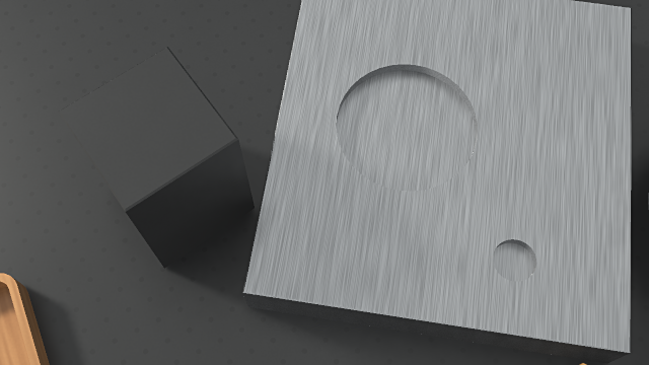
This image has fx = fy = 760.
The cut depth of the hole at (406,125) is 0.5 cm.
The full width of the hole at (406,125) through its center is 5.3 cm.
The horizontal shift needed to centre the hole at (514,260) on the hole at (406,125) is 6.3 cm.
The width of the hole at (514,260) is 1.5 cm.
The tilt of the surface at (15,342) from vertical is 90 degrees.
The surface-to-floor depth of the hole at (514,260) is 0.4 cm.
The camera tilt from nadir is 22 degrees.
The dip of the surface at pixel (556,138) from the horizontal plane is 0 degrees.
